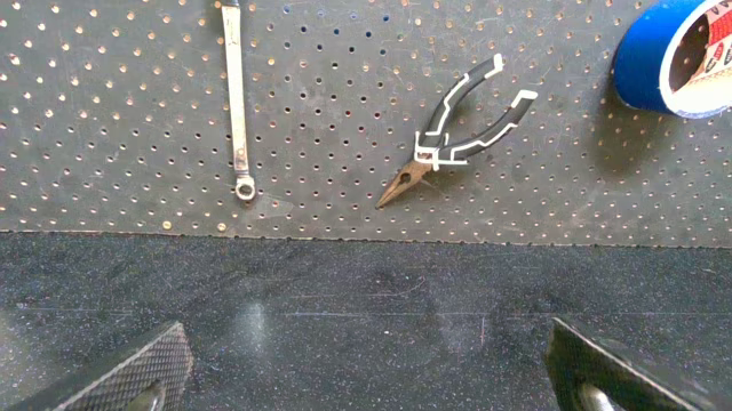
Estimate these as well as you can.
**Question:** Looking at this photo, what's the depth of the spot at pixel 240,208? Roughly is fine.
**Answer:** around 0.36 m

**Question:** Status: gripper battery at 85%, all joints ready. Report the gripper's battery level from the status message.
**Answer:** 85%

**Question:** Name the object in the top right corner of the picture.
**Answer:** It is a roll of blue tape.

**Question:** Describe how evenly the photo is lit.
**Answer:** The lighting is fairly bright but uneven, with brighter patches and some soft shadows.

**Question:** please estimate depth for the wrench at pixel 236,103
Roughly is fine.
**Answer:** around 0.31 m

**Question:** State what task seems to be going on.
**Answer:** Possibly picking up or sorting hand tools

